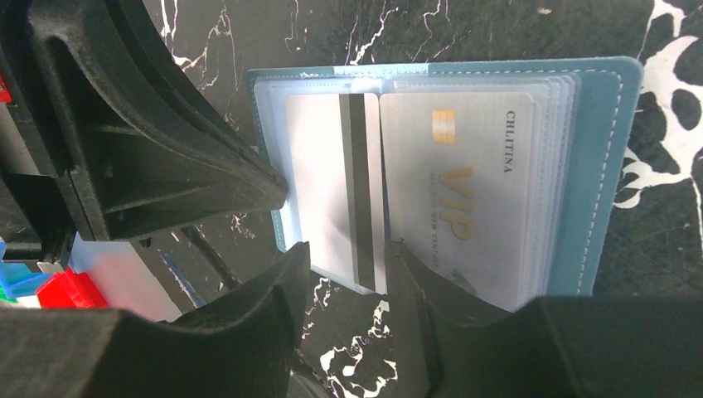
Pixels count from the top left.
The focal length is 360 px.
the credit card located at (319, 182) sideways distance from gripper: Left by 1.3 centimetres
